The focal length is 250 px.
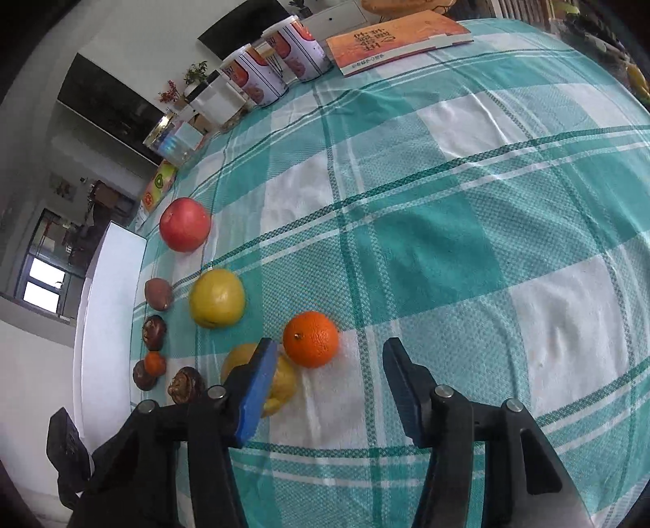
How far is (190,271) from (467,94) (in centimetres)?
36.2

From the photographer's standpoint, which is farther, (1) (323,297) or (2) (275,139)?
(2) (275,139)

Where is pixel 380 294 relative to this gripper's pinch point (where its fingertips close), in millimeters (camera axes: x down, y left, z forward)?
(-27, -31, 22)

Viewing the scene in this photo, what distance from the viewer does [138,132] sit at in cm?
209.5

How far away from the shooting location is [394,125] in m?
0.19

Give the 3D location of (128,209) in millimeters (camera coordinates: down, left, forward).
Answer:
(-1208, 3445, 3183)

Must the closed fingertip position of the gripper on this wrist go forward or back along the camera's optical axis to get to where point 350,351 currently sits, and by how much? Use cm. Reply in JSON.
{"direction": "forward", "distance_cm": 1.9}

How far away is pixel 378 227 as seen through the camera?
16.6 centimetres

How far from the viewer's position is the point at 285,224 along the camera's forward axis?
0.21 m

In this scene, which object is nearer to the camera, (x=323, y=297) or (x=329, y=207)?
(x=323, y=297)

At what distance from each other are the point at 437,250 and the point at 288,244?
11.7cm

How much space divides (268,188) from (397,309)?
18.4cm

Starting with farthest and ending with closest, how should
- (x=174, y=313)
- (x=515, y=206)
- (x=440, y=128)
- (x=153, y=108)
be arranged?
(x=153, y=108), (x=174, y=313), (x=440, y=128), (x=515, y=206)

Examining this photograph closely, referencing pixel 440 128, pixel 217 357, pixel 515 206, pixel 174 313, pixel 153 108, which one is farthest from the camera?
pixel 153 108

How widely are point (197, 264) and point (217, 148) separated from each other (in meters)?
0.25

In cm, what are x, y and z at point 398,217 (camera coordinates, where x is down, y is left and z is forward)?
(-4.1, -4.7, 16.0)

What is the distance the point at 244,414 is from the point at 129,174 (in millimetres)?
4891

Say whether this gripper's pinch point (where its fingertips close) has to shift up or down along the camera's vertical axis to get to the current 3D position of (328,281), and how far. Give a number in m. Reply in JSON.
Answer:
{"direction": "up", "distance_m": 0.035}

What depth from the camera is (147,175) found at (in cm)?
326.2

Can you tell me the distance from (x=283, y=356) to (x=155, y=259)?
0.35 m

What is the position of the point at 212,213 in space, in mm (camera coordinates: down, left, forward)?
(-86, 152, 294)

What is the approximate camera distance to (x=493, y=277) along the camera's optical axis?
119 mm

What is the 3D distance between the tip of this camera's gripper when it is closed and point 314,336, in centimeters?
1.4

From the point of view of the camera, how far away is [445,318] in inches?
4.98

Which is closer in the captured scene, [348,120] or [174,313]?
[348,120]

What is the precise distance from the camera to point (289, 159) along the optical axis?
0.810 ft

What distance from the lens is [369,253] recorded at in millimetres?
163
